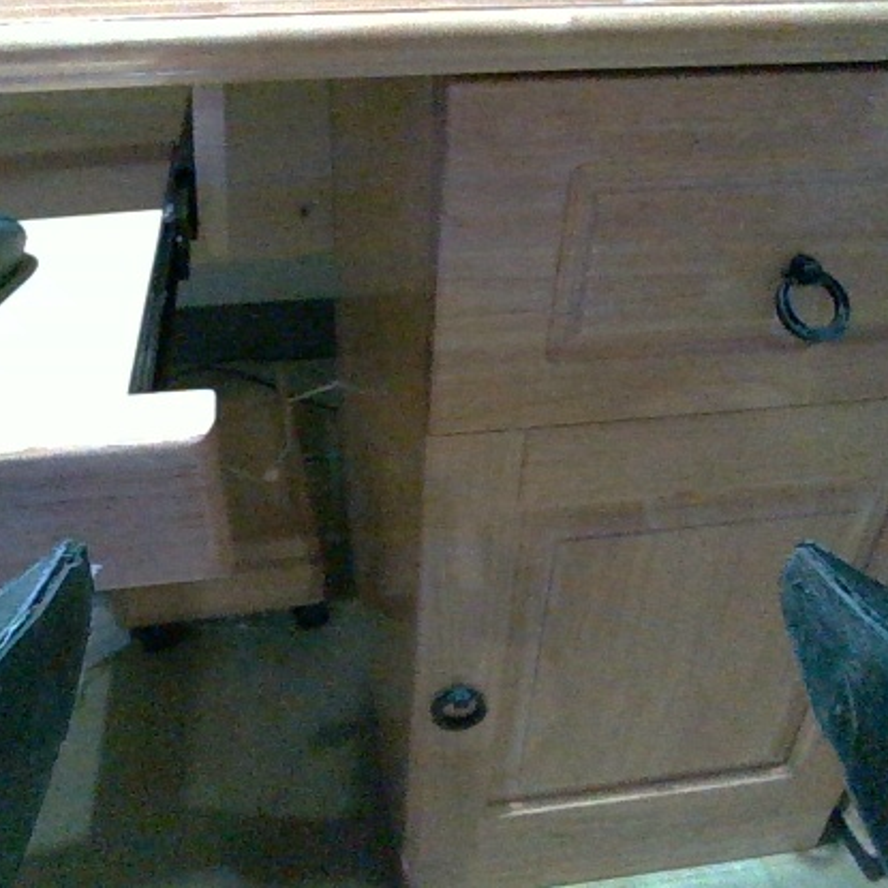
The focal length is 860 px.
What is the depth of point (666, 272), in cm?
45.4
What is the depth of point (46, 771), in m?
0.090
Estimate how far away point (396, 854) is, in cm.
82.3
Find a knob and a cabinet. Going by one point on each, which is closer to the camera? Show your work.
Knob: pixel (458, 705), depth ≈ 64.8 cm
Cabinet: pixel (705, 501), depth ≈ 56.3 cm
Comparison: 56.3 < 64.8
Closer: cabinet
